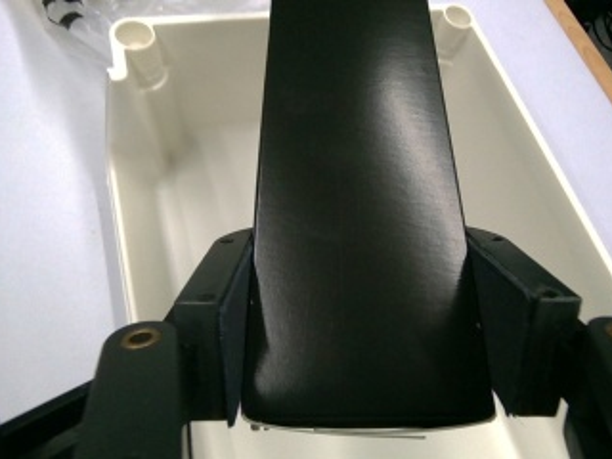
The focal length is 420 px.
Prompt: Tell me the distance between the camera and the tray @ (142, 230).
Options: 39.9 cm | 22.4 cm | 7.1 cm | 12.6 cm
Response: 22.4 cm

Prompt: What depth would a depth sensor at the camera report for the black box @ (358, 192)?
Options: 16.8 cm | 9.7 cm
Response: 9.7 cm

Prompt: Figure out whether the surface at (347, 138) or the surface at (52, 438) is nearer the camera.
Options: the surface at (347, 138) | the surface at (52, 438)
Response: the surface at (52, 438)

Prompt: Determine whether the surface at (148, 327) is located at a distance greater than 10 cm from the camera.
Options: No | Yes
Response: No

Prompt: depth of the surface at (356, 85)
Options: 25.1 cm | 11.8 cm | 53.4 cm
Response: 11.8 cm

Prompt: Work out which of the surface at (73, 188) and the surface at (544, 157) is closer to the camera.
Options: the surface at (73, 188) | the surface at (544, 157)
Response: the surface at (544, 157)

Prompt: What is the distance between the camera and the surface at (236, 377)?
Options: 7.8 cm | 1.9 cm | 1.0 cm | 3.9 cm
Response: 7.8 cm

